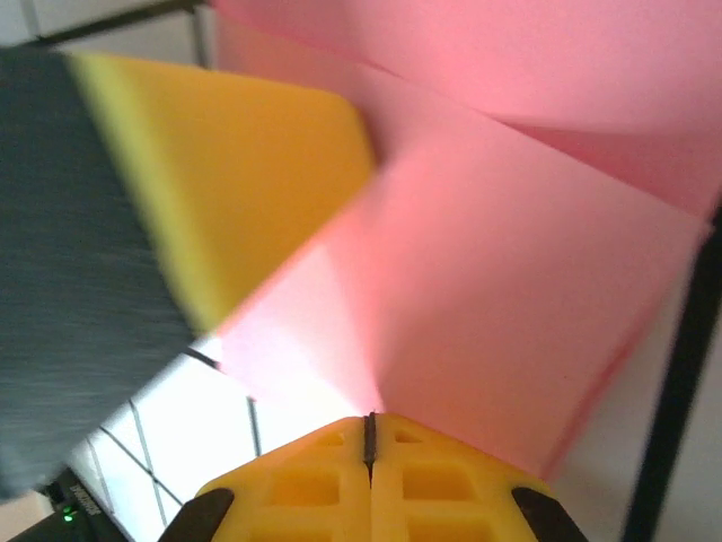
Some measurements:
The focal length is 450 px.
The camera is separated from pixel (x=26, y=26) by 0.16 metres.
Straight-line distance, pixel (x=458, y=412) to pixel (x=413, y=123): 0.05 metres.
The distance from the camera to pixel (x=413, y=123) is 0.07 metres.
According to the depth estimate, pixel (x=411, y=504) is 0.06 metres from the camera.
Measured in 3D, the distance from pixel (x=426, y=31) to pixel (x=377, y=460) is 0.07 metres.
